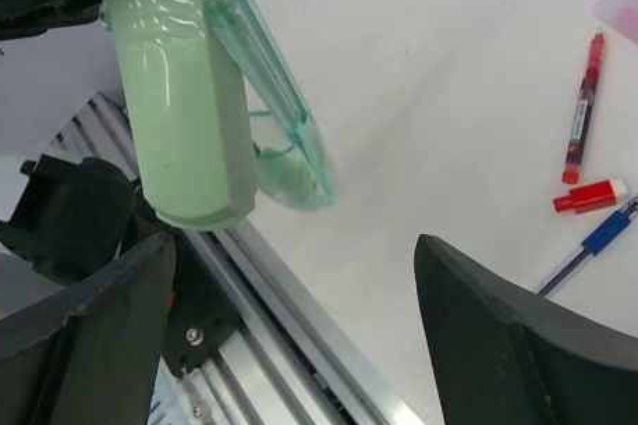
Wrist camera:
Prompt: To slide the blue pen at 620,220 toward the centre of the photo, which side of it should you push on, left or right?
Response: right

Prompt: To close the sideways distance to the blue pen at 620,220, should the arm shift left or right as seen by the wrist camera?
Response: right

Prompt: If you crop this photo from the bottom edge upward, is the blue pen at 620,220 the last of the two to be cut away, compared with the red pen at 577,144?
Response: no

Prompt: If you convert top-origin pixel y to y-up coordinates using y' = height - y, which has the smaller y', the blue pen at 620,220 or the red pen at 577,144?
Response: the blue pen

